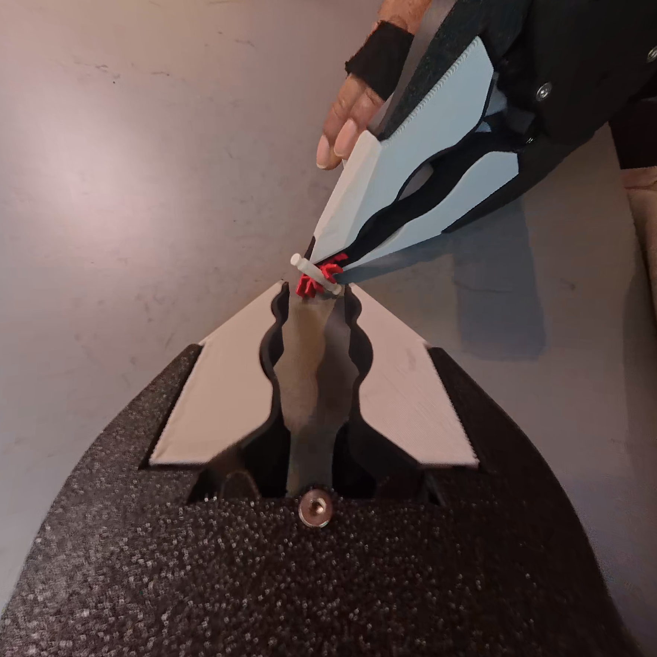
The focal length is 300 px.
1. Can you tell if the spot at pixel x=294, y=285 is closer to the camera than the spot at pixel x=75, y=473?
No
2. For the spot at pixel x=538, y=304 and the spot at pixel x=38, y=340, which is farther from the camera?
Seen from the camera, of the spot at pixel x=538, y=304 and the spot at pixel x=38, y=340 the further one is the spot at pixel x=538, y=304.
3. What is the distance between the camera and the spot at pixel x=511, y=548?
Along the camera's viewing axis, the spot at pixel x=511, y=548 is 5.2cm out.
